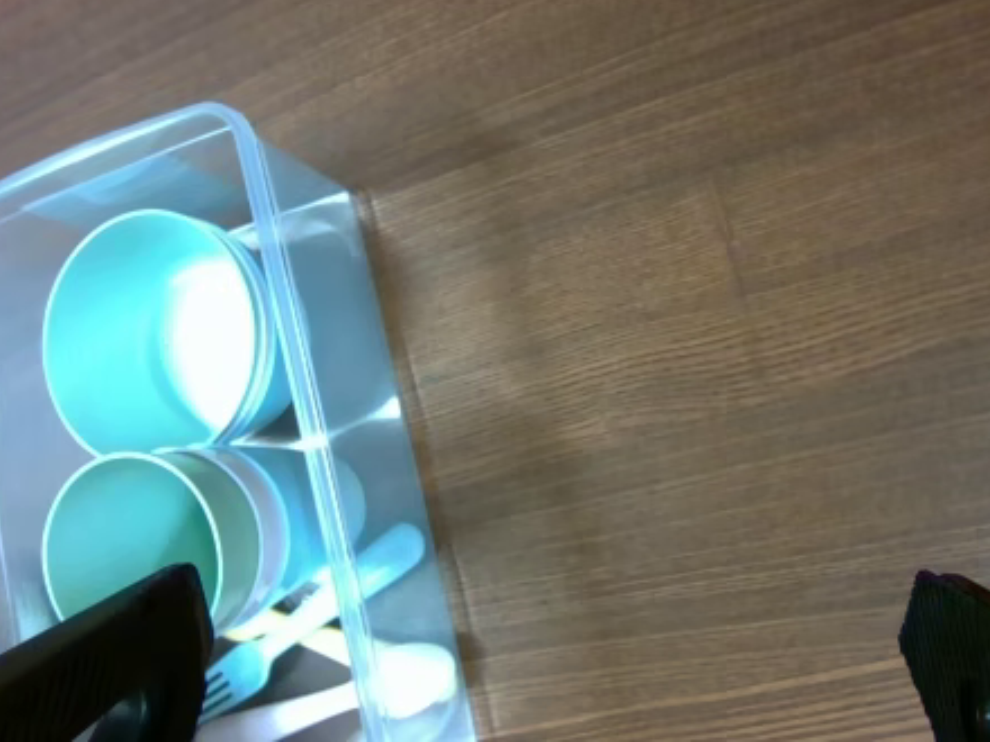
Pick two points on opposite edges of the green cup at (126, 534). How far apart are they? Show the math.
True size ≈ 7.9 cm
Edges: (46, 528), (259, 546)
Size in the image = sqrt((259 - 46)^2 + (546 - 528)^2) = 214 px
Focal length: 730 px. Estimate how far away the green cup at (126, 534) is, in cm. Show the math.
Distance from the camera = focal length * true size / size in the image = 730 * 7.9 / 214 = 26.9 cm
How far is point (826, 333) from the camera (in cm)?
31.9
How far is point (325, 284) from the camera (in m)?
0.32
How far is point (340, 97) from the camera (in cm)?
38.6
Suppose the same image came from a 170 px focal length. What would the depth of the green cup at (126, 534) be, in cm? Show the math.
Distance from the camera = focal length * true size / size in the image = 170 * 7.9 / 214 = 6.3 cm
